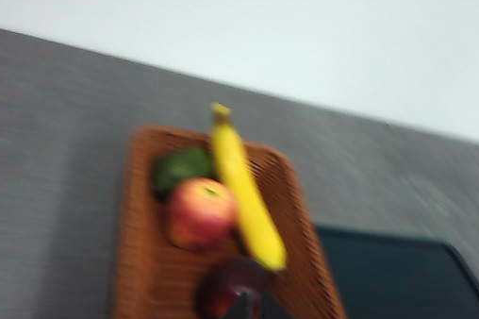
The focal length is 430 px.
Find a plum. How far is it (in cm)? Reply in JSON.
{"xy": [227, 286], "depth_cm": 35.1}
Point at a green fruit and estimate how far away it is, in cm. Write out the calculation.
Position in the image: (182, 167)
Edges: (151, 184), (208, 155)
Apparent span = √((208 − 151)² + (184 − 155)²) = 64 px
Physical span ≈ 7.3 cm
Distance = focal length × physical span ÷ apparent span = 430 × 7.3 ÷ 64 = 49.0 cm
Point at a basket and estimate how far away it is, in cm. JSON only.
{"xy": [140, 295], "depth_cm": 35.0}
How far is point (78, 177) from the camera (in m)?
0.475
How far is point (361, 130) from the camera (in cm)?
82.4
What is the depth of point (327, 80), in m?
0.808
